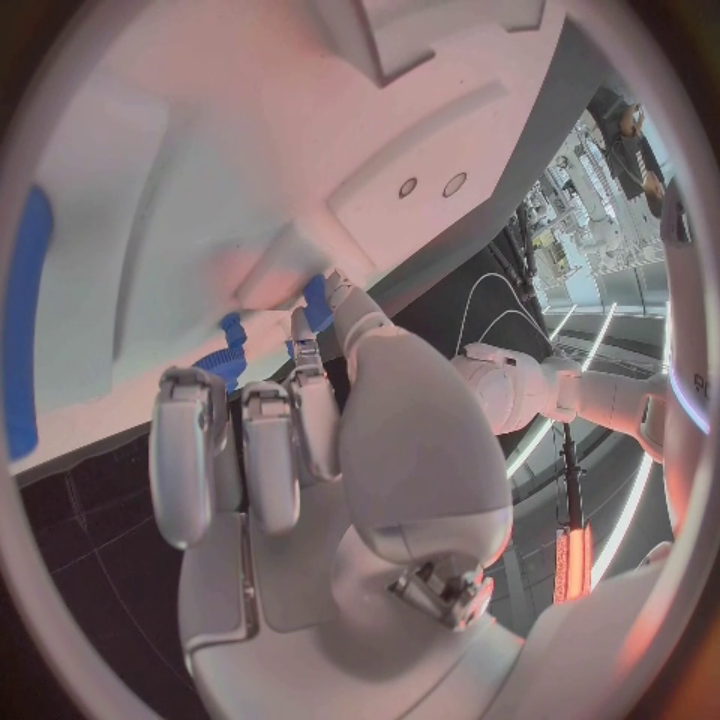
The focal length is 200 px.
- From this vantage point, how far off is the spot at (209, 308) (inches)? Answer in a sentence.
- Its depth is about 3.7 inches.
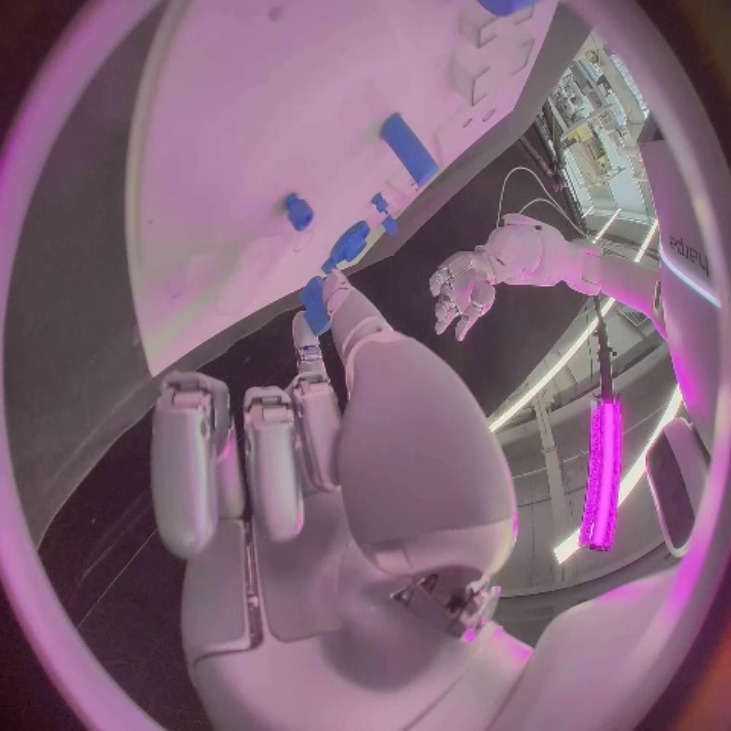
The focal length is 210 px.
- From this vantage point, how far off is the spot at (218, 343) (inches)? Answer in a sentence.
- Its depth is about 8.0 inches.
